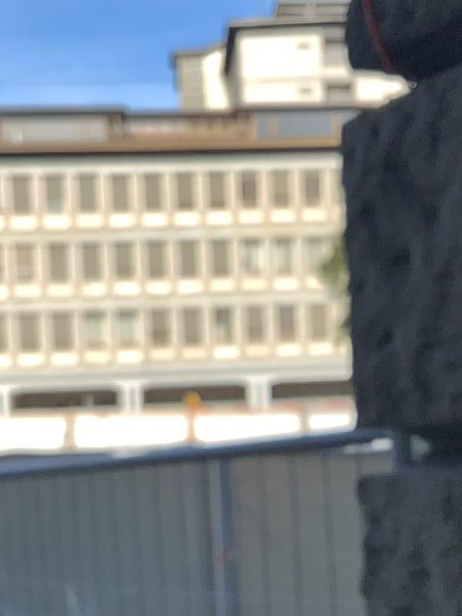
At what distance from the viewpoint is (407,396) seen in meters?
1.72

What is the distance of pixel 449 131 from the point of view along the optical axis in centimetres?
156

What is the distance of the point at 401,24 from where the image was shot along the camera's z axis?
5.75ft

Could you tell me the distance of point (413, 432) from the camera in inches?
67.1

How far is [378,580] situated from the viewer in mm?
1786
